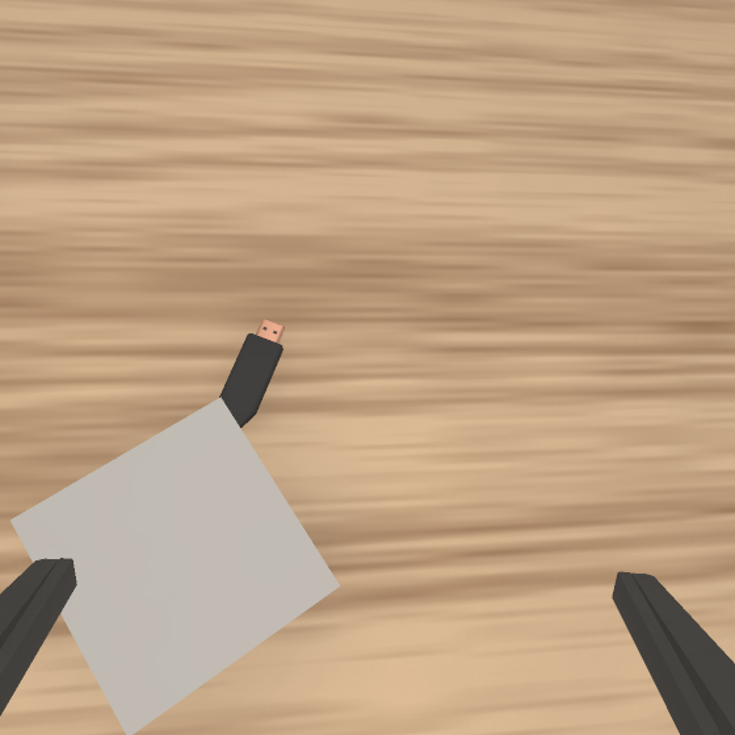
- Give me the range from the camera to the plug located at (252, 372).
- 0.214 meters
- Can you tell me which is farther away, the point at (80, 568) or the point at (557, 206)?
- the point at (557, 206)
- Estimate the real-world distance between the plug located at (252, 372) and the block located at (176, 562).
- 0.078 meters
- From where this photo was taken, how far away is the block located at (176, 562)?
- 0.149 meters
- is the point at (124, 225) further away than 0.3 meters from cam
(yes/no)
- no
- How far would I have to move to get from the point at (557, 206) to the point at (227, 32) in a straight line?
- 0.147 meters
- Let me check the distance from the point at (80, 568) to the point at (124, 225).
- 0.128 meters
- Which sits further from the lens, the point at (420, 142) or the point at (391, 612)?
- the point at (420, 142)
